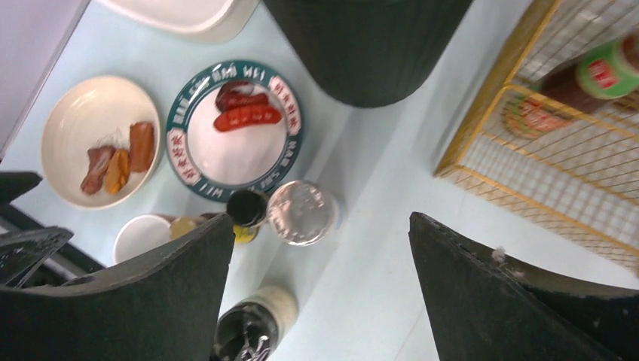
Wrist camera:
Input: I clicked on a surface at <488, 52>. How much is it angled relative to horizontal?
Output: 0°
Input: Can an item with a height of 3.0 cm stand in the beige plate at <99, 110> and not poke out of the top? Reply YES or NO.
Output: NO
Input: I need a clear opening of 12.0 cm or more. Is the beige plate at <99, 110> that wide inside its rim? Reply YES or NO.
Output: YES
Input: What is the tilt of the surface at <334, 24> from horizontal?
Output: 83°
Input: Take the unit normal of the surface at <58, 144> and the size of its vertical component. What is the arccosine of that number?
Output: 32°
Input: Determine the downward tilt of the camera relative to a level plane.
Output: 78°
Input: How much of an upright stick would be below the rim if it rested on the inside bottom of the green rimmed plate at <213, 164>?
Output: 1.6 cm
